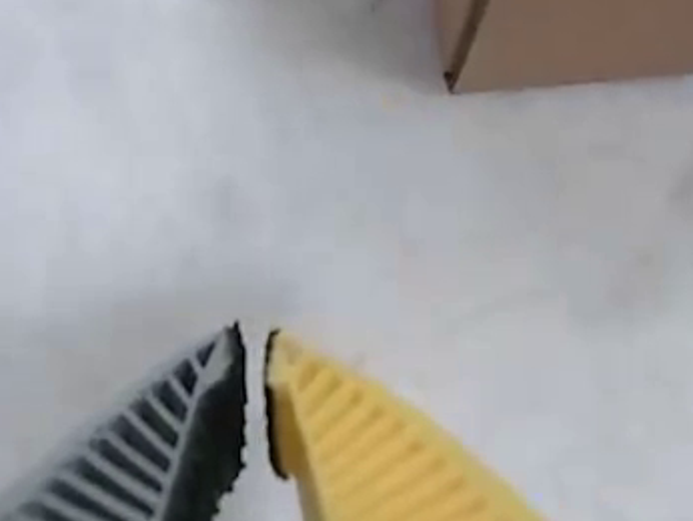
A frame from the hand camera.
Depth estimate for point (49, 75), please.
Somewhere near 7 inches.
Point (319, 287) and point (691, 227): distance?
3 inches or so.
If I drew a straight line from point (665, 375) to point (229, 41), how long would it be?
Around 4 inches, point to point.
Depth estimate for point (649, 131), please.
Close to 7 inches.
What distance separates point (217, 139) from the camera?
It's roughly 7 inches from the lens.
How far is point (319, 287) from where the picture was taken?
Point (319, 287) sits about 7 inches away.
